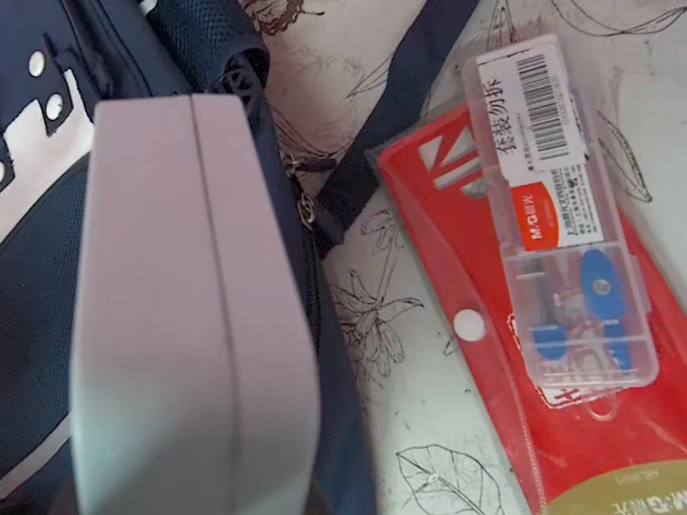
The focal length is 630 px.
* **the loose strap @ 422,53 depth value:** 30.1 cm
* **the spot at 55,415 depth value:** 29.9 cm
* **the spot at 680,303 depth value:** 27.6 cm
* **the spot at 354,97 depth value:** 32.7 cm
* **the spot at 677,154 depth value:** 27.5 cm
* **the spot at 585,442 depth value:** 28.1 cm
